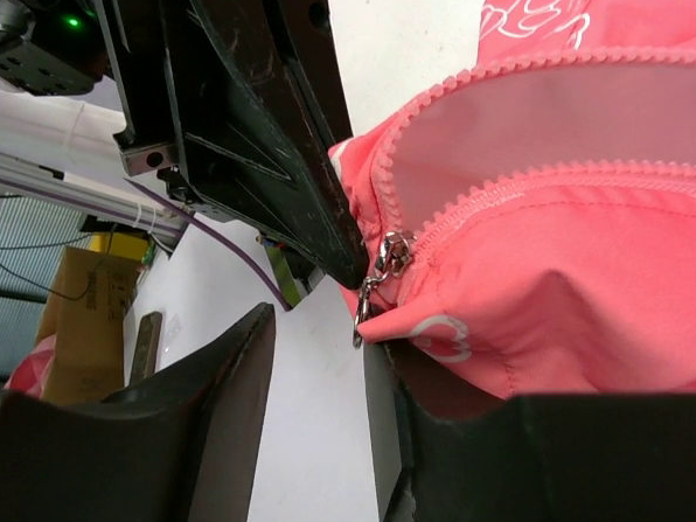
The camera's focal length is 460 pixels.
Point to the zipper slider.
x=391, y=255
Estimate the camera's range to the surface at x=452, y=180. Report lengths in centimetres.
11.8 cm.
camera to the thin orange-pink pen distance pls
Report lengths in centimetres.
Thin orange-pink pen not visible.
